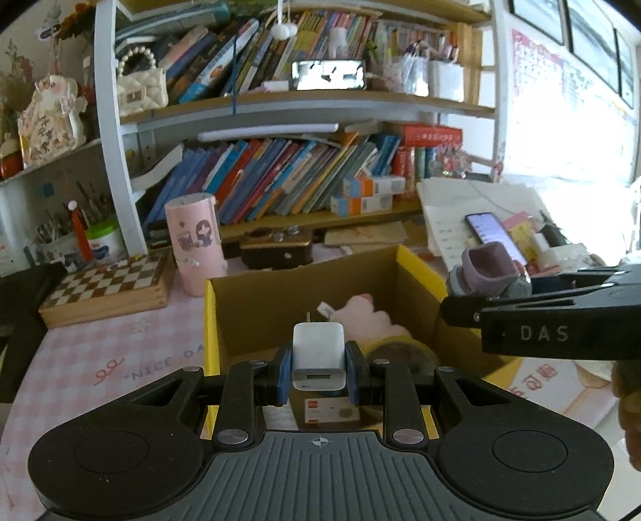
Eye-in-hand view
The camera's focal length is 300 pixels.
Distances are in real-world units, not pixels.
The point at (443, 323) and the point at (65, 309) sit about 0.604 meters from each other.
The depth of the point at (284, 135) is 0.610 meters.
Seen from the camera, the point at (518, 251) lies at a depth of 0.487 meters.
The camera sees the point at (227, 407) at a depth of 0.071 meters.
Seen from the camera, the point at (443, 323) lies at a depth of 0.297 meters.
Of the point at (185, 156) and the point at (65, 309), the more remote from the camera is the point at (185, 156).
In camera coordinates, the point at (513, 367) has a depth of 0.194 meters.
